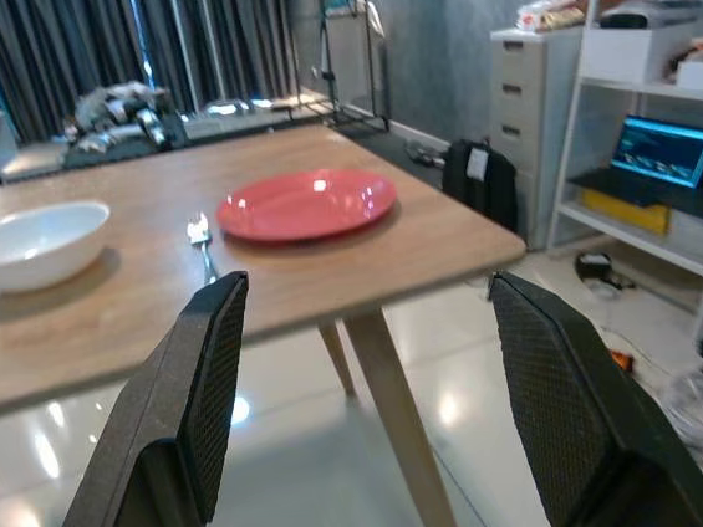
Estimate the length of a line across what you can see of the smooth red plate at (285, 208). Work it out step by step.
Physical size ~ 19.5 cm
Opposite edges: (218, 218), (396, 192)
Apparent size = sqrt((396 - 218)**2 + (218 - 192)**2) = 180 px
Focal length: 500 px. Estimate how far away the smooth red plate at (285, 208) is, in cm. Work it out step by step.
Depth = focal length * physical size / apparent size = 500 * 19.5 / 180 = 54.2 cm
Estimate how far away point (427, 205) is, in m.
0.526
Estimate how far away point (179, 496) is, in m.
0.061
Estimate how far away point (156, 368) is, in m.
0.069
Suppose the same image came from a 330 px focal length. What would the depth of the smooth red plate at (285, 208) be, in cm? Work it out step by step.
Depth = focal length * physical size / apparent size = 330 * 19.5 / 180 = 35.8 cm
